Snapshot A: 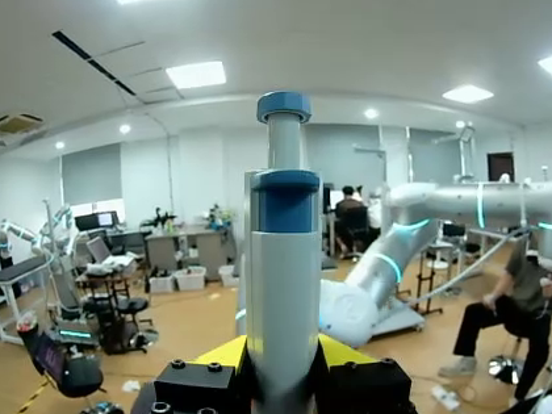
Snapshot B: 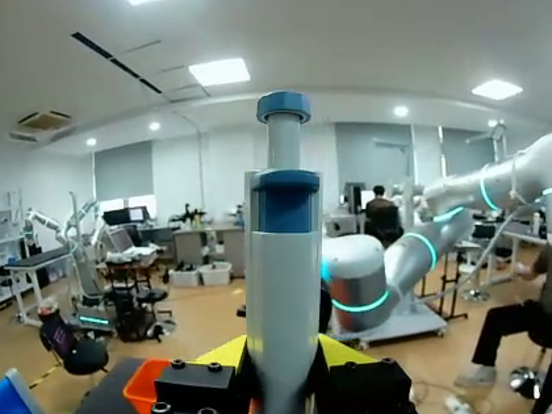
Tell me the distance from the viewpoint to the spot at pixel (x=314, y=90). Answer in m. Maybe 3.58 meters.
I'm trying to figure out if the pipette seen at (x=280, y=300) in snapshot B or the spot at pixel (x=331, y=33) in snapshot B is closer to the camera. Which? The pipette seen at (x=280, y=300) in snapshot B is closer.
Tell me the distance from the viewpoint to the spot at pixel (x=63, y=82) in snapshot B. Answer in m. Estimated at 2.09 meters.
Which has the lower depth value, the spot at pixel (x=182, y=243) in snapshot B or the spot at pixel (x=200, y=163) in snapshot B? It's the spot at pixel (x=182, y=243) in snapshot B.
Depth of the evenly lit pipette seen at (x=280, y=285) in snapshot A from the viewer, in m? Somewhere near 0.08 meters.
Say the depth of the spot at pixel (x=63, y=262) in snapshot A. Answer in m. Its depth is about 2.19 meters.
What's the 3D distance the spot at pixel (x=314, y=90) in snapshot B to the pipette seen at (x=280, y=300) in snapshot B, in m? Close to 3.90 meters.
